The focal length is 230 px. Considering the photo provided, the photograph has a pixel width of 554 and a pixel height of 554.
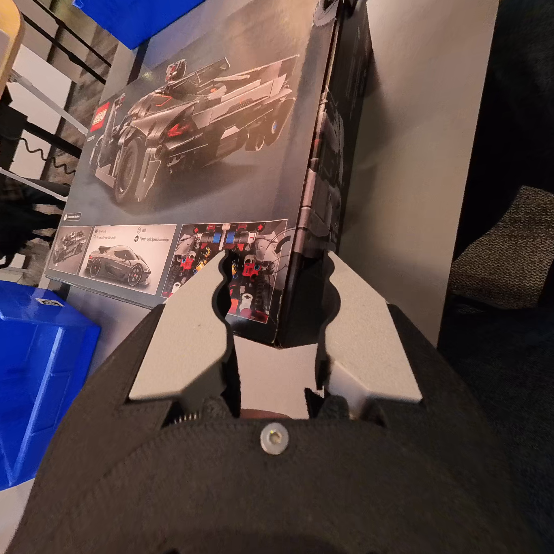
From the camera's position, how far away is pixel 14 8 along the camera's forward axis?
33.4cm

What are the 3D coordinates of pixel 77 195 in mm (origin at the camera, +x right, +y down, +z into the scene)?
(-270, -110, 315)

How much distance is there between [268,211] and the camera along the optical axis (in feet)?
0.462

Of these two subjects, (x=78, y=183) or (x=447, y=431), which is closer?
(x=447, y=431)

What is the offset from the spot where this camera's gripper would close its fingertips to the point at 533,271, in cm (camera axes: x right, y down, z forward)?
(69.1, 0.2, 47.4)

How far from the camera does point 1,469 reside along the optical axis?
299 millimetres

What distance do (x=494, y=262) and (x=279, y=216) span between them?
82.4cm

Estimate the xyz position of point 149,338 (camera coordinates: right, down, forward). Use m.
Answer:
(-0.042, 0.020, 0.077)

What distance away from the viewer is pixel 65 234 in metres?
0.310

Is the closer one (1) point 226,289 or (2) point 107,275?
(1) point 226,289

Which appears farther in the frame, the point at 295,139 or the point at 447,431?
the point at 295,139

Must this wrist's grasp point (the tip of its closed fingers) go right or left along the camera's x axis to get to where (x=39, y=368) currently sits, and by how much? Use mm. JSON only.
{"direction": "left", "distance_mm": 450}

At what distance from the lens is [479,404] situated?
164 mm

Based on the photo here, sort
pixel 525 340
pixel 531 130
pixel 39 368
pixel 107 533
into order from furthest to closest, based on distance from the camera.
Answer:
pixel 39 368
pixel 531 130
pixel 525 340
pixel 107 533

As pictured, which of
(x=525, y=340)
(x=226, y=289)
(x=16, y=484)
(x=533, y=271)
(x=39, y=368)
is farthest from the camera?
(x=533, y=271)

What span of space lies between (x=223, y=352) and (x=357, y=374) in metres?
0.040

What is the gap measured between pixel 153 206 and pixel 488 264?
0.863 metres

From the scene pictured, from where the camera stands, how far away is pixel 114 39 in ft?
9.842

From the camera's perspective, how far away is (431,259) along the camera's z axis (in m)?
0.152

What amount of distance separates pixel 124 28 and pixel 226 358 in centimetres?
73.1

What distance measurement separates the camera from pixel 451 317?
0.743 ft

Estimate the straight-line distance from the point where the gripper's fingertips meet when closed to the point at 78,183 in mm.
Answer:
342

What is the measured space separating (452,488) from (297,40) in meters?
0.229

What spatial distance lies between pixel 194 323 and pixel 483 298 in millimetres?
851

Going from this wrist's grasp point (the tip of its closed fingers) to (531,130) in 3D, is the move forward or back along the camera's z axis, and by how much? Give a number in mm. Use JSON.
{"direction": "forward", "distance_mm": 73}

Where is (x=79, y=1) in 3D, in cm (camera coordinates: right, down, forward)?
(-37.2, -52.0, 43.8)

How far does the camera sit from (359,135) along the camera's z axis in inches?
7.69
